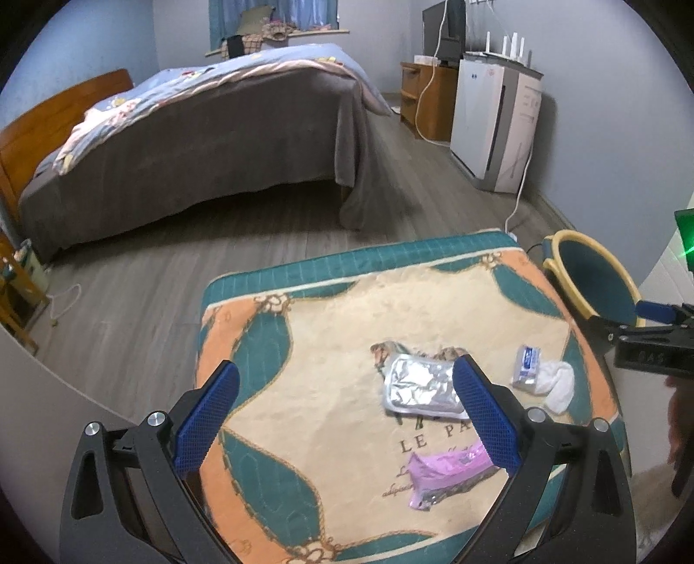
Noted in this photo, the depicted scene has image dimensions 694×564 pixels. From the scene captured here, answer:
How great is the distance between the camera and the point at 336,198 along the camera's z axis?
0.944 metres

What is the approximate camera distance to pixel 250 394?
26.1cm

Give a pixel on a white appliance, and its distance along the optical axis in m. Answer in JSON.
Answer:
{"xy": [495, 126], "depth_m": 0.788}

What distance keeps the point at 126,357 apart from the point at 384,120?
2.102 metres

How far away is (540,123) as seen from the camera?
2.477 ft

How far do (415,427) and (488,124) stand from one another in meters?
1.083

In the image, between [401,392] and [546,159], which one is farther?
[546,159]

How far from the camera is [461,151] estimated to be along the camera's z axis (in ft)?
3.609

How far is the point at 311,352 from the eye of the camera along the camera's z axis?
0.298 meters

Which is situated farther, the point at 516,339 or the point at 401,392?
the point at 516,339

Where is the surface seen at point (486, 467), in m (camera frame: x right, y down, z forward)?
(0.130, 0.169, 0.182)

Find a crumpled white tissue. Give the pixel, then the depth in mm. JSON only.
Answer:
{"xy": [558, 384], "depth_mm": 226}

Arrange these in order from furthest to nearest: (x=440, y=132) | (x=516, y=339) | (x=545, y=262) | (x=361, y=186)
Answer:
(x=440, y=132)
(x=361, y=186)
(x=545, y=262)
(x=516, y=339)

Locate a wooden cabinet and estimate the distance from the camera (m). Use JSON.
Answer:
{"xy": [427, 100], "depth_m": 1.235}

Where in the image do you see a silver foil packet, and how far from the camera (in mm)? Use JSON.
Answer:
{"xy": [419, 386], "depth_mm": 255}

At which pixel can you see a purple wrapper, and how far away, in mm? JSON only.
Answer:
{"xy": [447, 471], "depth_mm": 183}

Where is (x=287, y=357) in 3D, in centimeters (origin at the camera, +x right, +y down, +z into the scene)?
(-6.8, 8.1, 29.2)

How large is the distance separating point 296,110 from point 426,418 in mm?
730

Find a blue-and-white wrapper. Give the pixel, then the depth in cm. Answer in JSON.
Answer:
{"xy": [527, 365], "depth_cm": 25.4}

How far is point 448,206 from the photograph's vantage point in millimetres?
912

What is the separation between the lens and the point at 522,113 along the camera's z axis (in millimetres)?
717

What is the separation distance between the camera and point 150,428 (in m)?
0.056

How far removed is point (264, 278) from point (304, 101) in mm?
523
